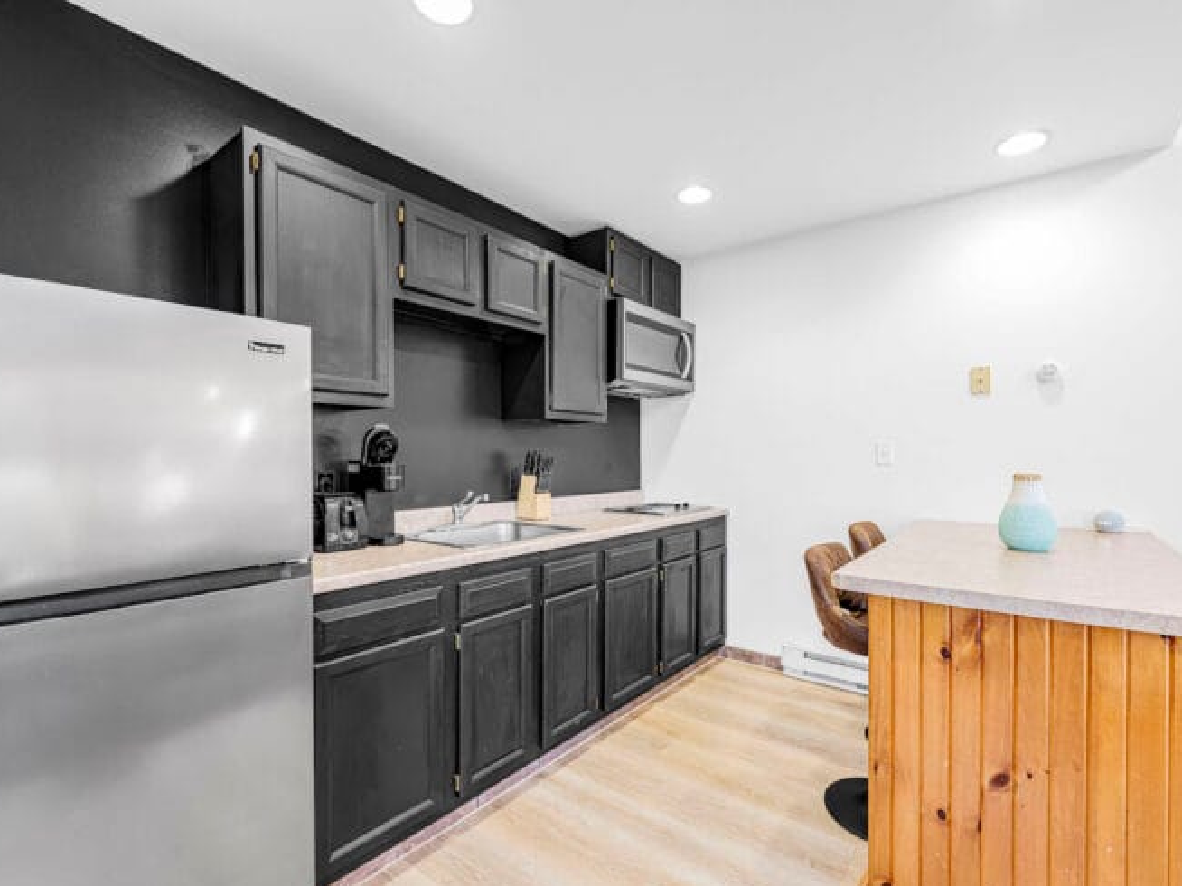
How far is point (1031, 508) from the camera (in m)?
1.905
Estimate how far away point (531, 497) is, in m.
3.008
